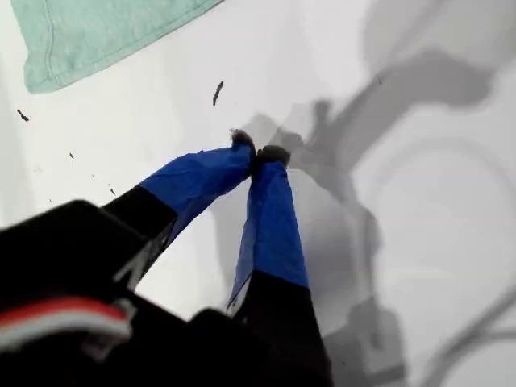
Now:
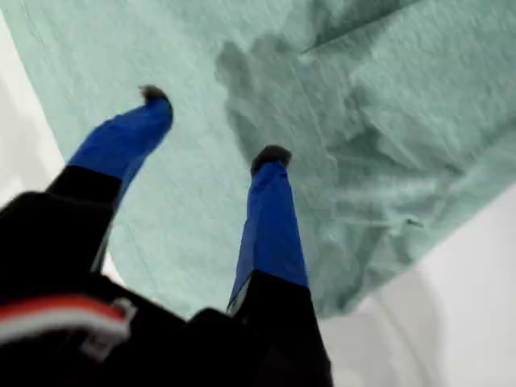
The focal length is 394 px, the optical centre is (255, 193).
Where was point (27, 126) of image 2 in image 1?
out of view
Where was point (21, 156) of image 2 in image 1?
out of view
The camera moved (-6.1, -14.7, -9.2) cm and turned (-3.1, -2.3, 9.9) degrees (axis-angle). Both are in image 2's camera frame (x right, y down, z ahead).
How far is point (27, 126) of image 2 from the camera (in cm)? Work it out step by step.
In image 1: out of view, so can't triangulate
Depth ≈ 31.5 cm
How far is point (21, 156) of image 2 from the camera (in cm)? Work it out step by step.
In image 1: out of view, so can't triangulate
Depth ≈ 33.1 cm
